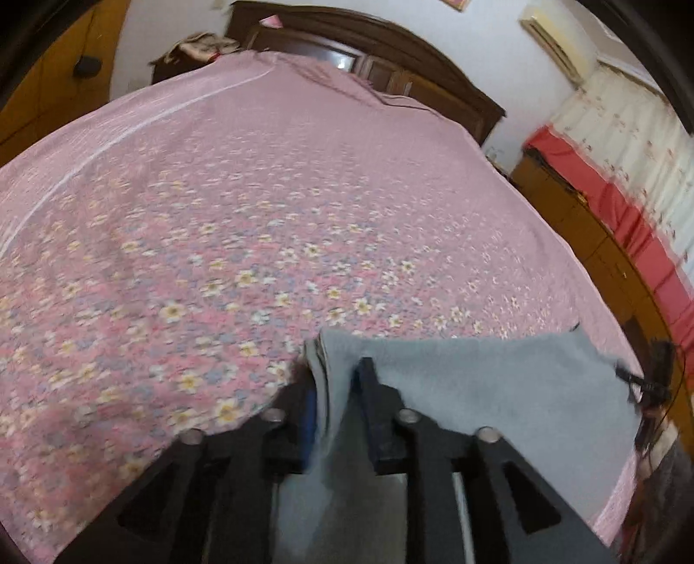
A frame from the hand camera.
Looking at this photo, is the point at (524, 219) or the point at (390, 289) farther from where the picture was taken?
the point at (524, 219)

Say the depth of the point at (337, 280).
approximately 0.158 m

At what distance from the camera does the point at (443, 401) appear?
approximately 0.129 m

Okay, how far behind the point at (251, 420) does the point at (419, 222) sit?
approximately 0.186 m

